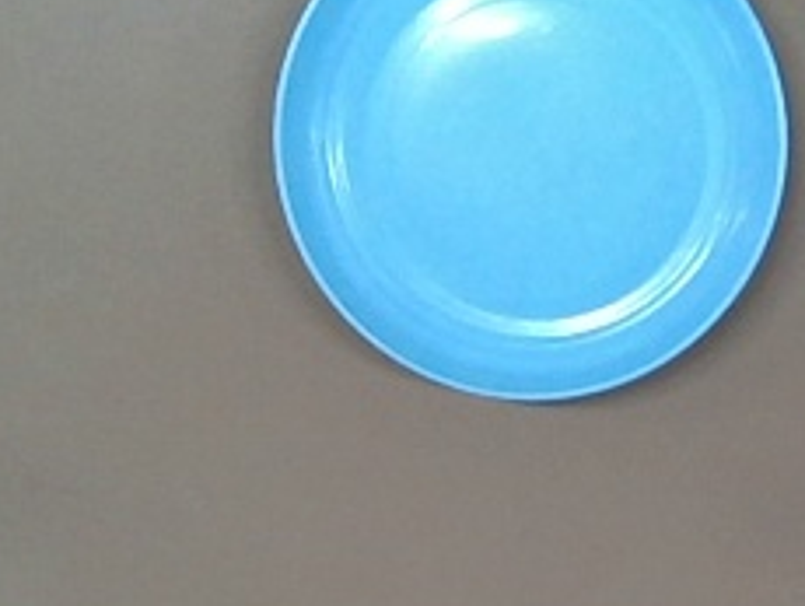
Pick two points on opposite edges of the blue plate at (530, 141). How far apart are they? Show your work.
Physical span: about 20.1 cm
Edges: (274, 140), (789, 140)
Apparent span = 789 - 274 = 515 px
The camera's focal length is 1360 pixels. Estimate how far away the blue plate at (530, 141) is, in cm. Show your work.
Depth = focal length * physical span / apparent span = 1360 * 20.1 / 515 = 53.1 cm
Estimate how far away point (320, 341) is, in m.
0.568
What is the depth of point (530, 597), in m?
0.587
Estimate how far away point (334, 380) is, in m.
0.570
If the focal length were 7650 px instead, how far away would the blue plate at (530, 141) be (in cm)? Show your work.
Depth = focal length * physical span / apparent span = 7650 * 20.1 / 515 = 298.6 cm
